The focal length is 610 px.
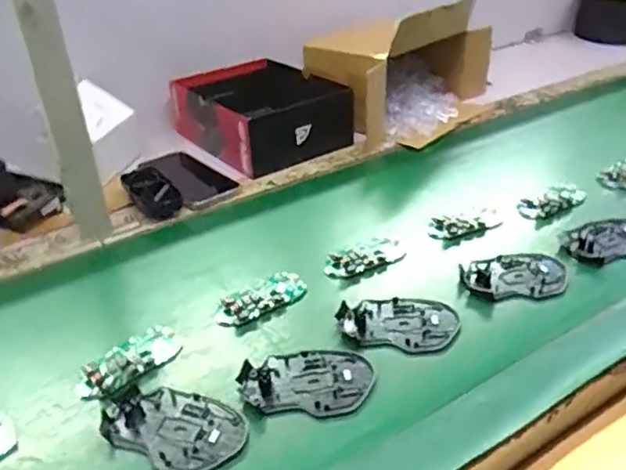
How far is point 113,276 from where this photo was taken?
0.701m

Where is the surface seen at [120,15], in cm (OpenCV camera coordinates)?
(-33.8, -38.4, 107.0)

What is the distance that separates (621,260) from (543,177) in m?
0.194

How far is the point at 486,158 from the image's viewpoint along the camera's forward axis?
0.882 meters

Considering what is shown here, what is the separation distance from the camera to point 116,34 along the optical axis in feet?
3.529

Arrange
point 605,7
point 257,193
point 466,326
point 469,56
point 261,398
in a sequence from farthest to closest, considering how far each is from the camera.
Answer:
point 605,7
point 469,56
point 257,193
point 466,326
point 261,398

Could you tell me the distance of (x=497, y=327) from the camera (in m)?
0.592

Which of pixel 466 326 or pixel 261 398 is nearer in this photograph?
pixel 261 398

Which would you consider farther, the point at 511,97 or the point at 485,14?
the point at 485,14

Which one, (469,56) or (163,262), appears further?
(469,56)

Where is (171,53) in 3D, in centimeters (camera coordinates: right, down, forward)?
(-28.3, -36.2, 122.3)

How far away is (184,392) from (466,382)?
0.244m

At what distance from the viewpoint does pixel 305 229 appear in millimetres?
778

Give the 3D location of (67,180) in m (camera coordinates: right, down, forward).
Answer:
(-0.276, -0.061, 0.687)

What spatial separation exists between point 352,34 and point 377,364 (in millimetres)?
647

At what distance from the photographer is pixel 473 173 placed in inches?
33.18

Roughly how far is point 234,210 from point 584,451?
47.2 centimetres

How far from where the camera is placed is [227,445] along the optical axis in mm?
485

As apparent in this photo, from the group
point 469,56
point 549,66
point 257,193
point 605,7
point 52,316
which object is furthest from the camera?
point 605,7

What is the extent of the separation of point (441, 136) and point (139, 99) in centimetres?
59.6

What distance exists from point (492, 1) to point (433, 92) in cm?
55.4

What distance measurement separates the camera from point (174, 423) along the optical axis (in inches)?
19.80

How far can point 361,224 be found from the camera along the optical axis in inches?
32.15
